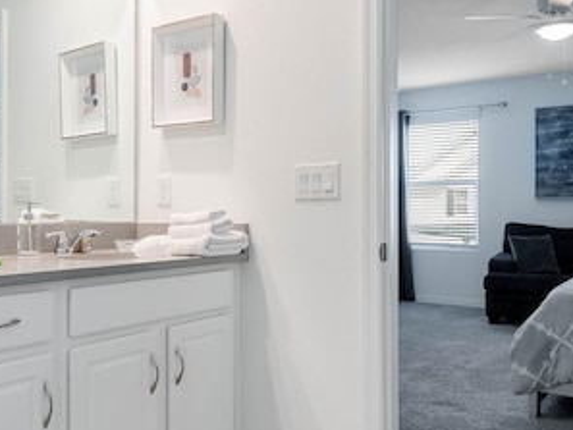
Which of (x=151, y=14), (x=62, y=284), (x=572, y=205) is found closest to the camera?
(x=62, y=284)

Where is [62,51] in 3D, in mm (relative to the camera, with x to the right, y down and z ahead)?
(-844, -618, 2327)

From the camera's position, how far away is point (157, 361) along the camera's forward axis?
1.86 m

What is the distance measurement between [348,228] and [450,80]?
5194 millimetres

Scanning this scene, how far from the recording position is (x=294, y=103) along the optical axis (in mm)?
2125

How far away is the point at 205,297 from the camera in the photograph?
206 cm

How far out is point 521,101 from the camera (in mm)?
6697

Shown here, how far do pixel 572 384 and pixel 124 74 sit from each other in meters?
2.58

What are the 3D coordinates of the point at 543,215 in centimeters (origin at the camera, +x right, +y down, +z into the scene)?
(245, 1, 661)

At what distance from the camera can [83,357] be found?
161 centimetres

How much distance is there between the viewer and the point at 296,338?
2.12 meters

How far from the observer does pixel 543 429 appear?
3.15 metres

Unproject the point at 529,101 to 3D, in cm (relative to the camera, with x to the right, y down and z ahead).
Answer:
(234, -111, 667)

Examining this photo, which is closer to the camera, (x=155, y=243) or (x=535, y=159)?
(x=155, y=243)

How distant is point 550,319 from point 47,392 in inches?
103

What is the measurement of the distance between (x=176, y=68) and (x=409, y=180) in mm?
5236

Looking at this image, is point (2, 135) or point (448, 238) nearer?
point (2, 135)

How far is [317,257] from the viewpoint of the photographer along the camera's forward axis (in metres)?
2.08

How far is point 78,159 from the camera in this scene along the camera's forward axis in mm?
2347

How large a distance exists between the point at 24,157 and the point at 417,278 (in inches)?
225

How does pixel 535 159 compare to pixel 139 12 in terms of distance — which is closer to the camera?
pixel 139 12

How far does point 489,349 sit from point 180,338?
3545mm

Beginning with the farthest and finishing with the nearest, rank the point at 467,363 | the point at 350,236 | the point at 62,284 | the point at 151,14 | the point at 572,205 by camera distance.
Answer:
the point at 572,205, the point at 467,363, the point at 151,14, the point at 350,236, the point at 62,284
